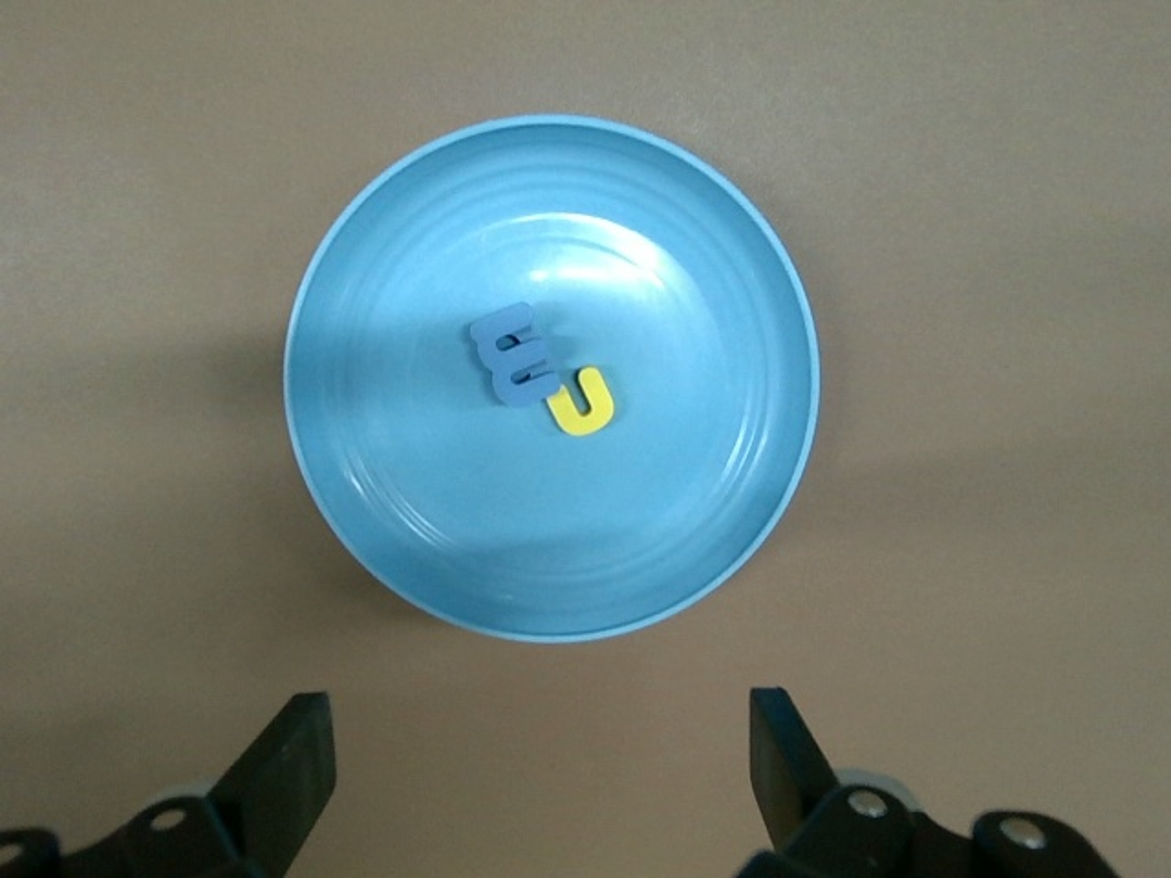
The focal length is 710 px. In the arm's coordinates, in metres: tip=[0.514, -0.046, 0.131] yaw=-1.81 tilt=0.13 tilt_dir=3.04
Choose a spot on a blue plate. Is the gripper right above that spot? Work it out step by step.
Blue plate: pixel (522, 529)
Spot straight below the gripper: (553, 509)
Error right in the picture ≈ -0.013 m
Error up in the picture ≈ -0.008 m
Picture right, in the arm's axes = (cos(yaw), sin(yaw)) = (cos(-1.81), sin(-1.81)) = (-0.237, -0.972)
Picture up, in the arm's axes = (-sin(yaw), cos(yaw)) = (0.972, -0.237)
Move = error right * picture right + error up * picture up = -0.013 * (-0.237, -0.972) + (-0.008) * (0.972, -0.237) = (-0.005, 0.015) m
New position = tip + move = (0.514, -0.046) + (-0.005, 0.015) = (0.509, -0.031) m
Length of the move = sqrt((-0.005)^2 + 0.015^2) = 0.016 m
Lined up (within 0.02 m)? 0.016 < 0.02, so yes
